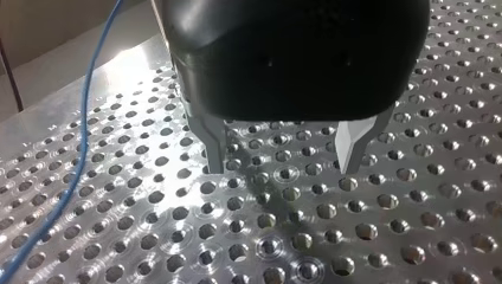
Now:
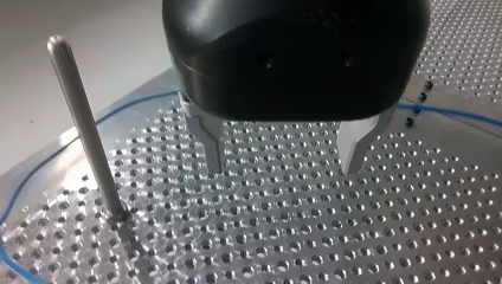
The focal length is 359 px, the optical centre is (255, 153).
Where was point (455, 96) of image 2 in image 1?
out of view
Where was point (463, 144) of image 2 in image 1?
out of view
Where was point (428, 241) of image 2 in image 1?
out of view
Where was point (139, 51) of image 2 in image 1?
out of view
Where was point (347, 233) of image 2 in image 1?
[493, 82]
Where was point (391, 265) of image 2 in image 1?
out of view
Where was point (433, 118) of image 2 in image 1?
out of view
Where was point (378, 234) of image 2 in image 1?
out of view
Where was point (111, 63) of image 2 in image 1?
out of view
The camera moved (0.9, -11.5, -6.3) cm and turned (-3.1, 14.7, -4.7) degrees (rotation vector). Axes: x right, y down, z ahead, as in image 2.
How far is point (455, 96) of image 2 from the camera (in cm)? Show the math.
Match in image 1: out of view, so can't triangulate
Estimated depth ≈ 45.9 cm
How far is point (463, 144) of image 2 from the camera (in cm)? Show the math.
Match in image 1: out of view, so can't triangulate
Estimated depth ≈ 39.6 cm
